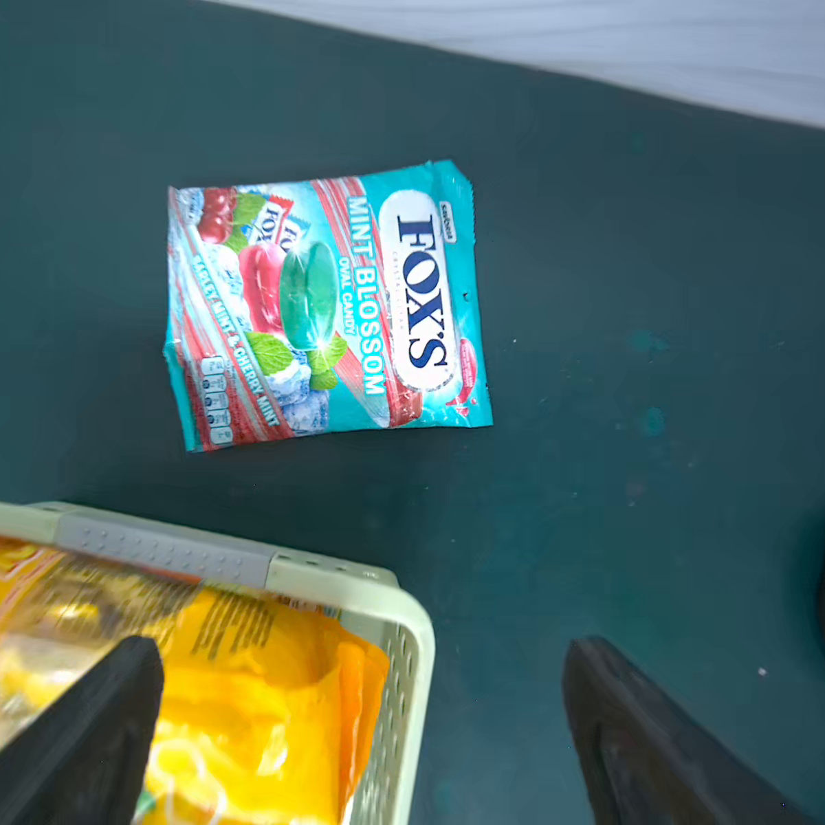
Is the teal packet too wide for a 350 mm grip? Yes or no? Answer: No.
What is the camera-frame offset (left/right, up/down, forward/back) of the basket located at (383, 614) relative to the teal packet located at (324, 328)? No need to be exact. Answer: Right 27 mm, down 110 mm, back 76 mm.
